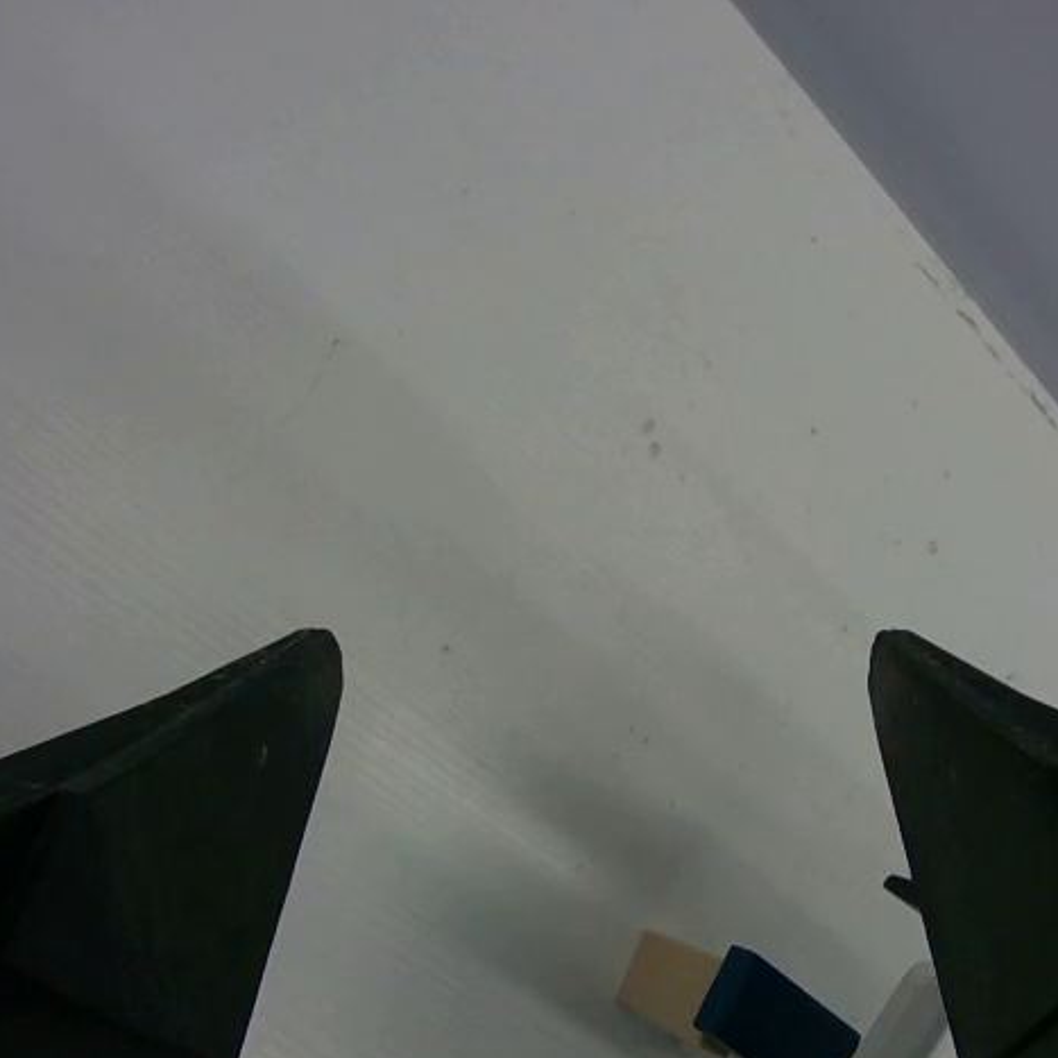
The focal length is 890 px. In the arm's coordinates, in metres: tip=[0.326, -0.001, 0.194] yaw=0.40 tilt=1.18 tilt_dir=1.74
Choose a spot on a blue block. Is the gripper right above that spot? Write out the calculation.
Blue block: pixel (757, 1011)
Where the gripper would land: (340, 749)
Error right in the picture ≈ 0.134 m
Error up in the picture ≈ -0.088 m
Picture right, in the arm's axes = (cos(yaw), sin(yaw)) = (cos(0.40), sin(0.40)) = (0.921, 0.389)
Picture up, in the arm's axes = (-sin(yaw), cos(yaw)) = (-0.389, 0.921)
Move = error right × picture right + error up × picture up = 0.134 × (0.921, 0.389) + (-0.088) × (-0.389, 0.921) = (0.158, -0.029) m
Target = tip + move = (0.326, -0.001) + (0.158, -0.029) = (0.484, -0.030) m
Length of the move = √(0.158² + (-0.029)²) = 0.161 m
Lined up (within 0.02 m)? 0.161 ≥ 0.02, so no
